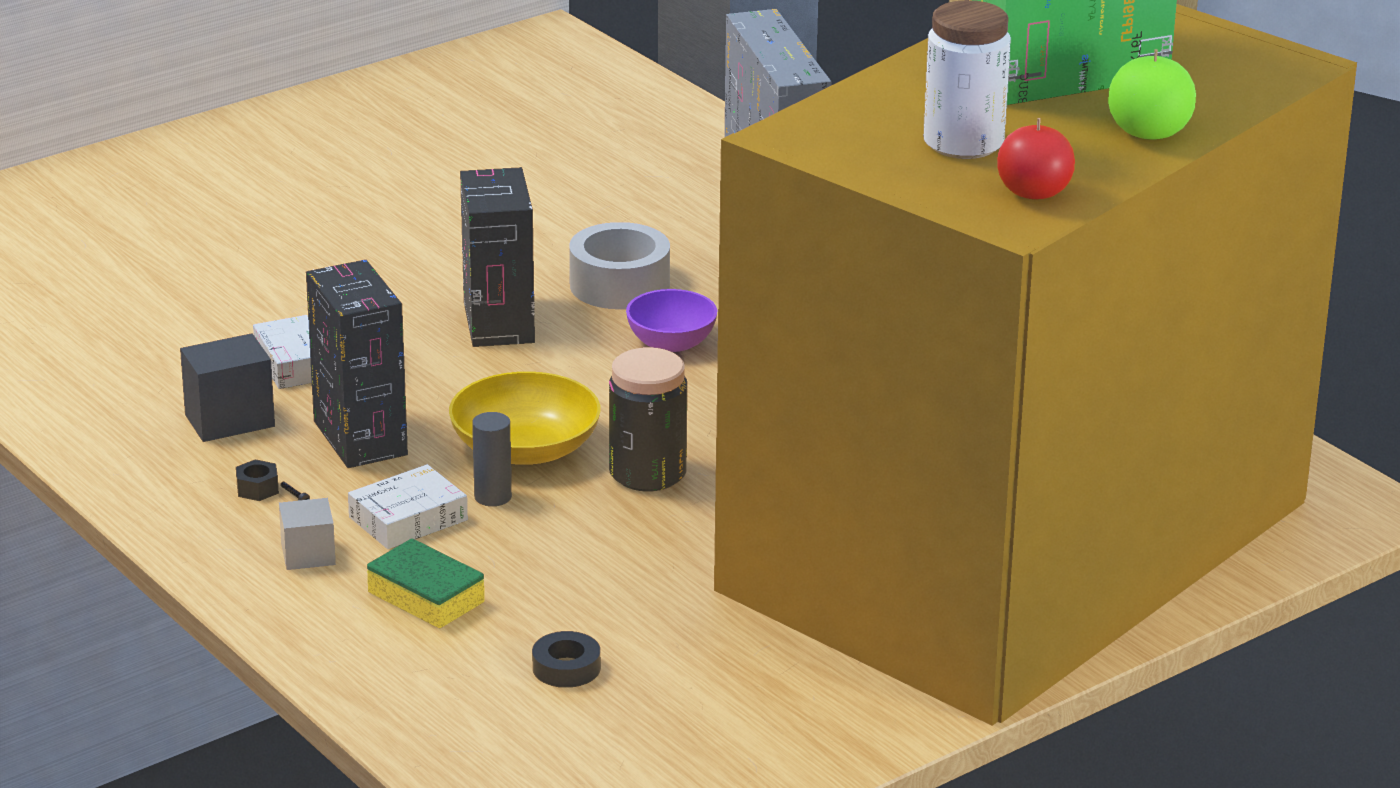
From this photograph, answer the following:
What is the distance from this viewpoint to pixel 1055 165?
273.8 centimetres

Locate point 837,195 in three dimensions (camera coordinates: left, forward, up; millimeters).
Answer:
(-113, 2795, 163)

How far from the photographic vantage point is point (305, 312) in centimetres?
353.7

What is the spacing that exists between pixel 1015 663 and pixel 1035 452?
0.679ft

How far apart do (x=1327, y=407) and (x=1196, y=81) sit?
2.25 m

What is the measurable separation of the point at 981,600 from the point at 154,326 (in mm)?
1057

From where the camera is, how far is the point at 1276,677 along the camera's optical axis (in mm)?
4519

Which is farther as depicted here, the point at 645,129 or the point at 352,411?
the point at 645,129

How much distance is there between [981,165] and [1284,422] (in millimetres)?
489

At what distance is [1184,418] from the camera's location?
117.44 inches

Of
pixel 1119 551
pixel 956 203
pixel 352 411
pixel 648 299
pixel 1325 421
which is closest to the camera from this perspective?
pixel 956 203

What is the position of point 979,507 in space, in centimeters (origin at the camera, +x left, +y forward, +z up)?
(-23.2, 282.2, -9.4)

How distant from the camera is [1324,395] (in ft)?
16.97

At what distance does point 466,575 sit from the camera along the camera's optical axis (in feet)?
10.00

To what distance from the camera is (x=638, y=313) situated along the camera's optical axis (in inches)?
137.68

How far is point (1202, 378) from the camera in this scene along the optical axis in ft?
9.79

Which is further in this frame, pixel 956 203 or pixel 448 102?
pixel 448 102
